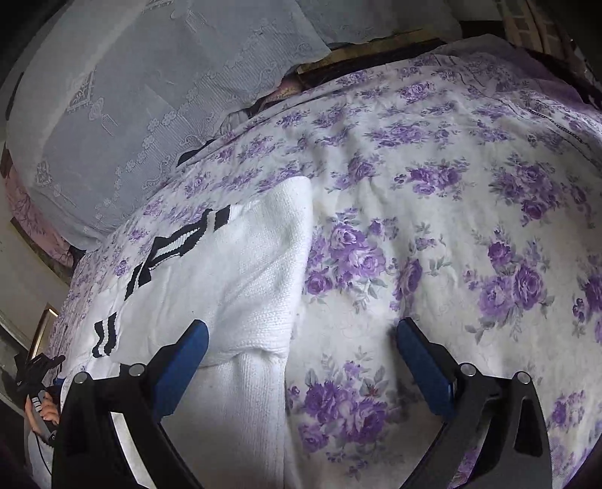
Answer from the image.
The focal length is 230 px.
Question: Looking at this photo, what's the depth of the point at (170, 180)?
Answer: 56.0 cm

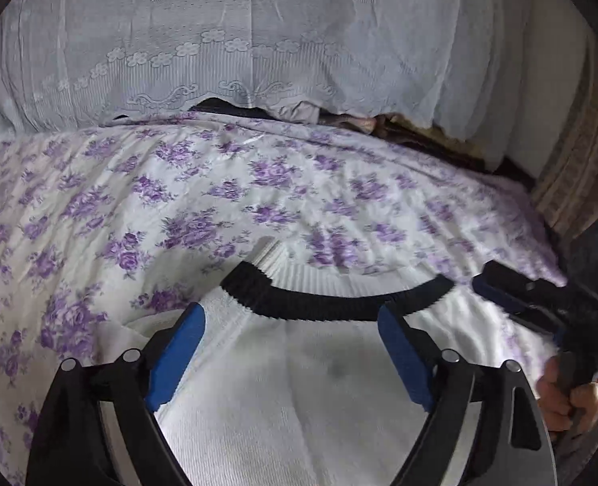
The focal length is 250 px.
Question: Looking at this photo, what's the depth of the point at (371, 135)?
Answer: 60.4 cm

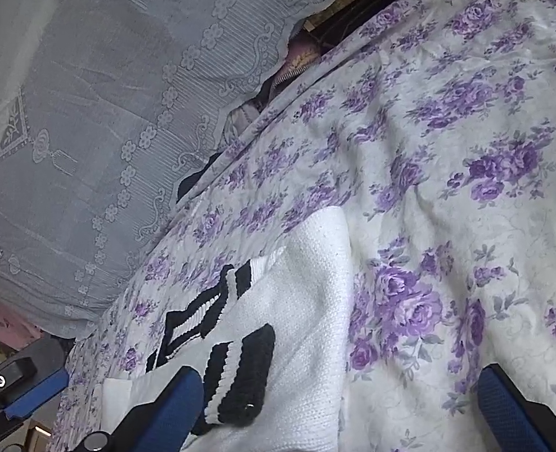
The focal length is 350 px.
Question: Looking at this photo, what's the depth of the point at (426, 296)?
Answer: 14.0 cm

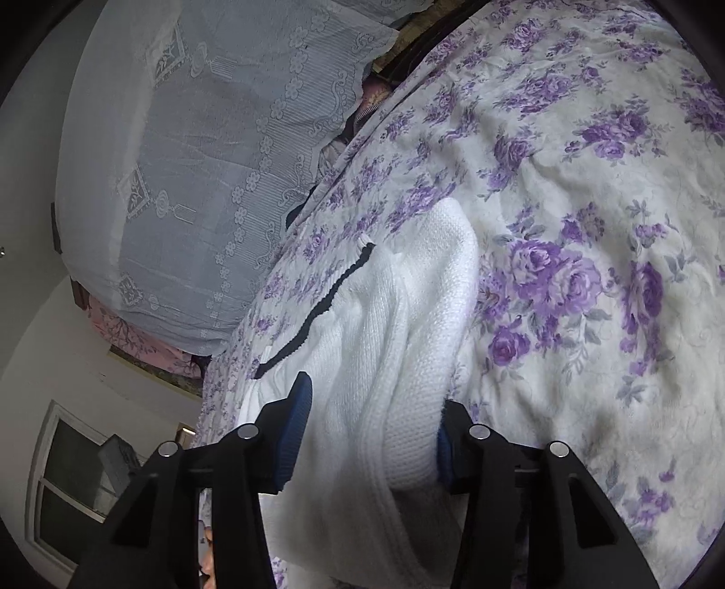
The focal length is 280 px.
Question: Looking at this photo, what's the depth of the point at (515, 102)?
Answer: 14.4 cm

